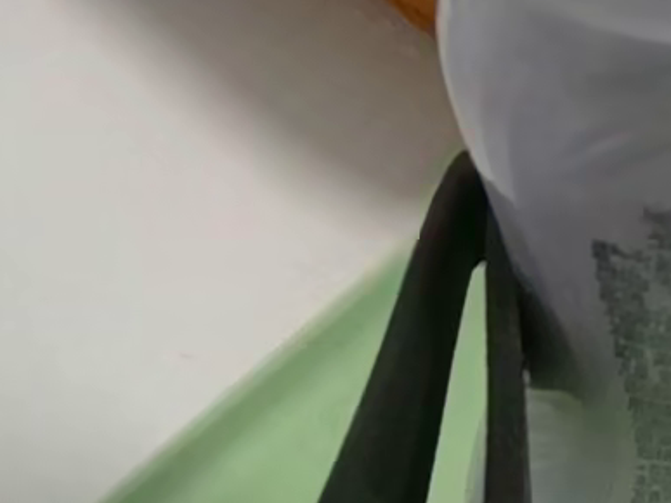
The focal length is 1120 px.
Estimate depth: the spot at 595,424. Looks like 129 millimetres.
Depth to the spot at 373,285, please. 282 millimetres from the camera.
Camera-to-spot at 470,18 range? 114 millimetres from the camera.
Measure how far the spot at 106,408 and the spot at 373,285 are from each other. Around 67 millimetres, point to point.
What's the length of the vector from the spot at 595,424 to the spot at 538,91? Estimated: 43 millimetres.
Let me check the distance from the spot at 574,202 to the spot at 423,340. They're about 22 millimetres apart.
